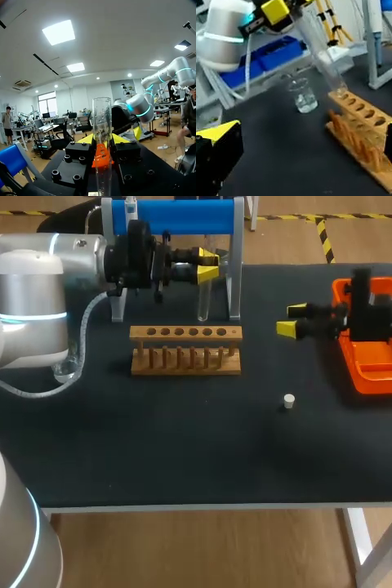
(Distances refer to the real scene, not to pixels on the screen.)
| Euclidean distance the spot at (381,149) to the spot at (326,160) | 11.2 centimeters |
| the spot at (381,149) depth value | 33.7 centimeters |
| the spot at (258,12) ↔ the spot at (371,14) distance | 26.2 centimeters |
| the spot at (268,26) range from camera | 29.1 centimeters |
